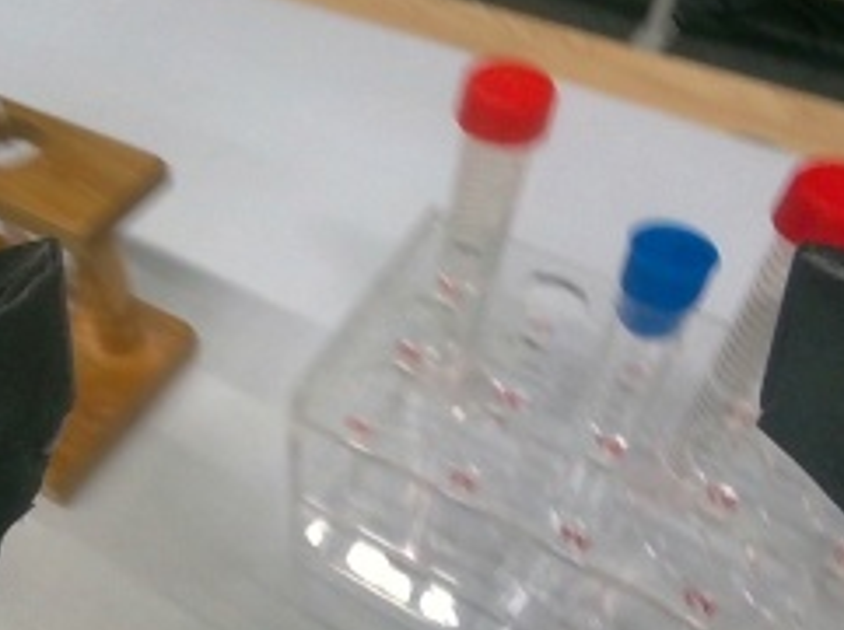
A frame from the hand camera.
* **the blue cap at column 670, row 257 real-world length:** 22 mm.
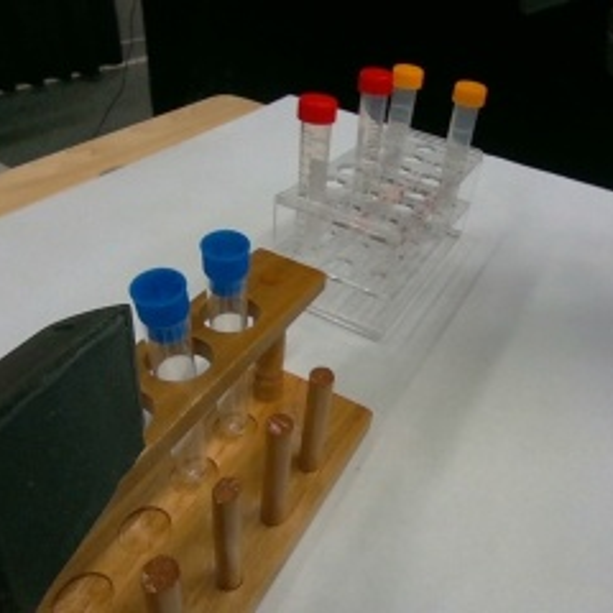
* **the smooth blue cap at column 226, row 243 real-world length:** 22 mm.
